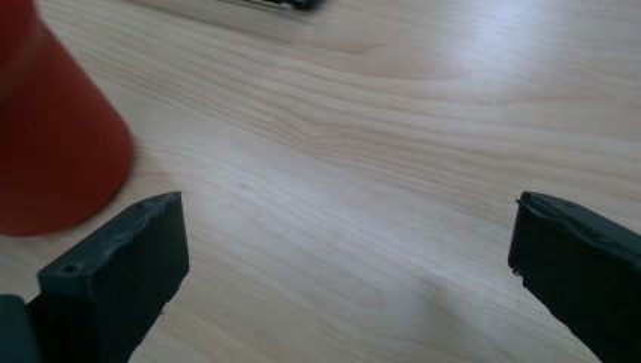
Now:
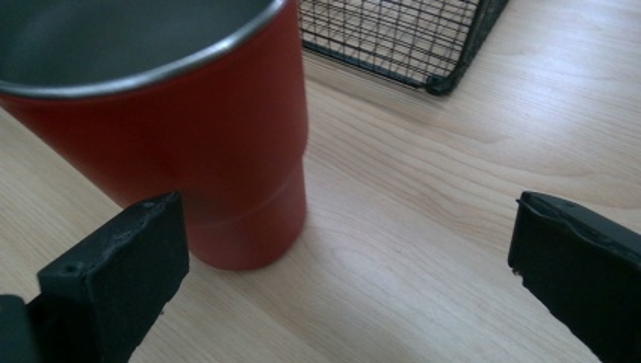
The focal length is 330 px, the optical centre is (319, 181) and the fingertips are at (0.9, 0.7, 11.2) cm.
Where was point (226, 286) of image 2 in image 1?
[30, 257]
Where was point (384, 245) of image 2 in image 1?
[227, 182]
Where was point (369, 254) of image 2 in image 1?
[209, 194]
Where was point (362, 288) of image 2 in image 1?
[196, 234]
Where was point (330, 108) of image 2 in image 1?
[180, 39]
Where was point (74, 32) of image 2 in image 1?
out of view
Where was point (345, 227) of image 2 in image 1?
[183, 168]
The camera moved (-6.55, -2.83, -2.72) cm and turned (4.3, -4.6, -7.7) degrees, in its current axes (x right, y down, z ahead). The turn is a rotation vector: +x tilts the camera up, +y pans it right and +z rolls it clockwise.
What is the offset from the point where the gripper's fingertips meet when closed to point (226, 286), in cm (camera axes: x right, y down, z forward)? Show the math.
Match in image 1: (30, 257)
Lens distortion: small
With the camera's turn undone = (30, 257) rotated by (-4.3, 4.6, 7.7) degrees = (61, 242)
Disparity in x = 61 - 226 = -165 px
Pixels from centre = 61 - 319 = -258 px
Depth = (focal length * move right - pixels from centre * move ahead) / disparity = (330 * (-6.55) - (-258) * (-2.72)) / (-165) = (-2161.5 - 701.76) / (-165) = -2863.26 / (-165) = 17.4 cm
Right of the camera = (x - centre x) * depth / focal length = (226 - 319) * 17.4 / 330 = -4.9 cm
Down from the camera = (y - centre y) * depth / focal length = (286 - 181) * 17.4 / 330 = 5.5 cm
Offset = (right, down, depth) - fingertips = (-4.9, 5.5, 17.4) - (0.9, 0.7, 11.2) = (-5.8, 4.8, 6.2) cm
Between the fingers? no
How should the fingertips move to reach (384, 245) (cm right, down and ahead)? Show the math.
Match in image 1: (227, 182)
Lens distortion: small
With the camera's turn undone = (227, 182) rotated by (-4.3, 4.6, 7.7) degrees = (254, 196)
Disparity in x = 254 - 384 = -130 px
Pixels from centre = 254 - 319 = -65 px
Depth = (focal length * move right - pixels from centre * move ahead) / disparity = (330 * (-6.55) - (-65) * (-2.72)) / (-130) = (-2161.5 - 176.8) / (-130) = -2338.3 / (-130) = 18.0 cm
Right of the camera = (x - centre x) * depth / focal length = (384 - 319) * 18.0 / 330 = 3.5 cm
Down from the camera = (y - centre y) * depth / focal length = (245 - 181) * 18.0 / 330 = 3.5 cm
Offset = (right, down, depth) - fingertips = (3.5, 3.5, 18.0) - (0.9, 0.7, 11.2) = (2.6, 2.8, 6.8) cm
Between the fingers? no
